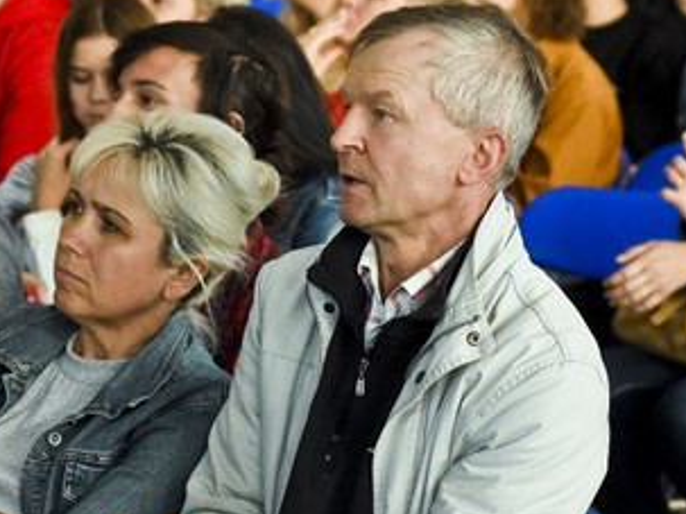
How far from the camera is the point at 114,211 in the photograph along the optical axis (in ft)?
11.0

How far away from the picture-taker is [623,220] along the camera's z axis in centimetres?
508

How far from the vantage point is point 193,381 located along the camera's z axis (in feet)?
10.6

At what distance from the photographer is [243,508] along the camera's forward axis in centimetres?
312

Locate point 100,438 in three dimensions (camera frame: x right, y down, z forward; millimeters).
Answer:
(-299, 223, 3190)

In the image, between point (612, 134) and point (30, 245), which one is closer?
point (30, 245)

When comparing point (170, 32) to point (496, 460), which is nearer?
point (496, 460)

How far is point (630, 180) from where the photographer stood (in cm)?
600

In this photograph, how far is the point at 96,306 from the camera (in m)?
3.31

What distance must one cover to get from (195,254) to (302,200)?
828 millimetres

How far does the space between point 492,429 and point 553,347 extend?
121 millimetres

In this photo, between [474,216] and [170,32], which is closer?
[474,216]

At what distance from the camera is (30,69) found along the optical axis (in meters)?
6.18

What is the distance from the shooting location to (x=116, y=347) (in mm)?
3363

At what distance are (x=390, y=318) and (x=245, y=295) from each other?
22.3 inches

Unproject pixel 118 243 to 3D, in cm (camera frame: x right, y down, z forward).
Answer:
(-29, -2, 334)

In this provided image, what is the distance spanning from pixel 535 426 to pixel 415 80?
1.54 ft

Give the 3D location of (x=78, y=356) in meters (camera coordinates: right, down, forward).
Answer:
(-0.34, 0.13, 3.35)

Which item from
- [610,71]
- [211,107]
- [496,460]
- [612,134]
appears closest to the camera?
[496,460]

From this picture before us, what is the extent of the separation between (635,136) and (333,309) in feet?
13.9

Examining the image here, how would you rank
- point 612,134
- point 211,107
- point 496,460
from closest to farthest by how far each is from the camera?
point 496,460 → point 211,107 → point 612,134

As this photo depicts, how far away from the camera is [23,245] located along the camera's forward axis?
4695 millimetres

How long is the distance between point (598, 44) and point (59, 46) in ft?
7.82
